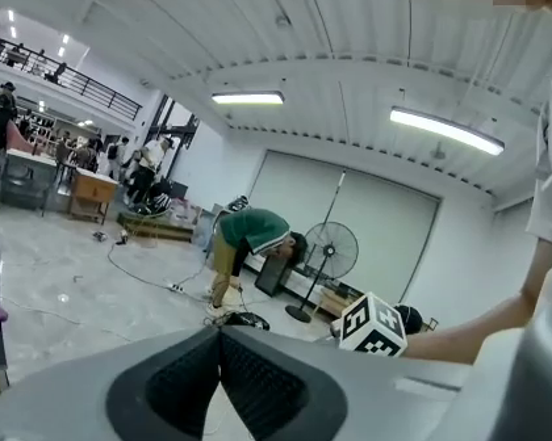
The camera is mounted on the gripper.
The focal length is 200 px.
In camera coordinates, point (350,222) has a depth of 3.8 m.
Relative to the camera, point (205,138) sits at a depth of 5.2 m.
Between point (192,85) and point (392,188), the object deeper in the scene is point (392,188).
Relative to the camera, point (375,226) sits at a depth of 3.6 m.
Of point (317,236) and point (330,164), the more remote from the camera is point (330,164).
